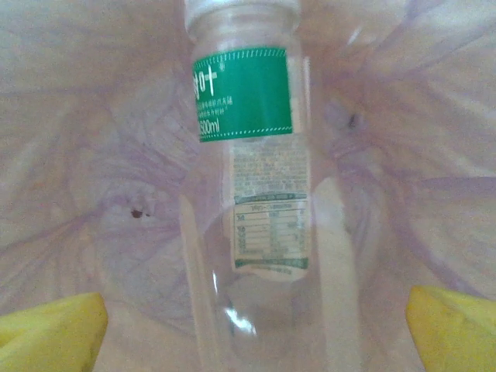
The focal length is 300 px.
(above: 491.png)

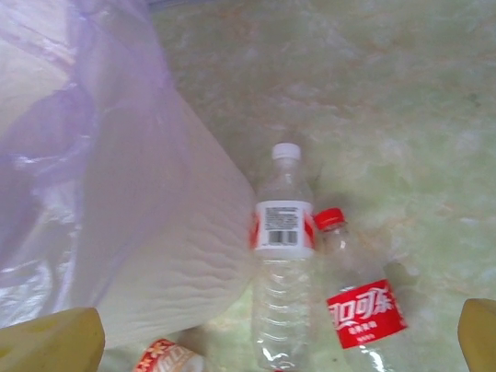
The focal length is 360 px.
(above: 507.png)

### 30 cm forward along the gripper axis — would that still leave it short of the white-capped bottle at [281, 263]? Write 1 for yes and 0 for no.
0

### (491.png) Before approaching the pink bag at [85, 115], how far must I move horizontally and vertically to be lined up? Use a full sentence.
The horizontal and vertical correction to target the pink bag at [85, 115] is 11.5 cm left and 3.0 cm up.

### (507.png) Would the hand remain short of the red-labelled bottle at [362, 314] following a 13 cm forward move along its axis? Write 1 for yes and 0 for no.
1

